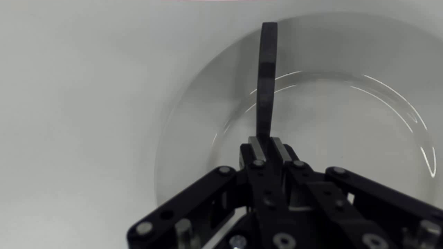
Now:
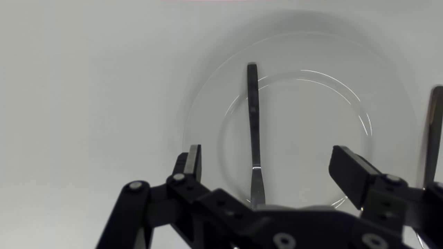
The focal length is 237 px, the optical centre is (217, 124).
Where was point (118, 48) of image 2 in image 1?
[75, 28]
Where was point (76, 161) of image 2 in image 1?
[13, 180]
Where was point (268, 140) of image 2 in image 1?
hidden
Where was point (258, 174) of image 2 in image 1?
hidden
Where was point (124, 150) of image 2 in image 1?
[78, 169]
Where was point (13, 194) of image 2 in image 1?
out of view
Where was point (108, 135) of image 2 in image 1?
[56, 147]
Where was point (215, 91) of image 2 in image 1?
[204, 93]
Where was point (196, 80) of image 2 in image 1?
[181, 76]
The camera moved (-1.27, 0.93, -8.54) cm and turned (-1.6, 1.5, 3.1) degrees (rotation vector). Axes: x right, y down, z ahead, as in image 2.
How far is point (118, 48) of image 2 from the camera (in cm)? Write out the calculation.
Match in image 1: (75, 28)
Lens distortion: small
Corrected for the turn = (75, 28) rotated by (1.6, -1.5, -3.1) degrees = (59, 27)
Shift in x = 59 - 118 = -59 px
Pixels from centre = 59 - 217 = -158 px
Depth = (focal length * move right - pixels from centre * move ahead) / shift = (237 * (-1.27) - (-158) * (-8.54)) / (-59) = (-300.99 - 1349.32) / (-59) = -1650.31 / (-59) = 28.0 cm
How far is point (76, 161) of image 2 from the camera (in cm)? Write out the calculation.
Match in image 1: (13, 180)
Lens distortion: small
Corrected for the turn = (13, 180) rotated by (1.6, -1.5, -3.1) degrees = (7, 186)
Shift in x = 7 - 76 = -69 px
Pixels from centre = 7 - 217 = -210 px
Depth = (focal length * move right - pixels from centre * move ahead) / shift = (237 * (-1.27) - (-210) * (-8.54)) / (-69) = (-300.99 - 1793.4) / (-69) = -2094.39 / (-69) = 30.4 cm
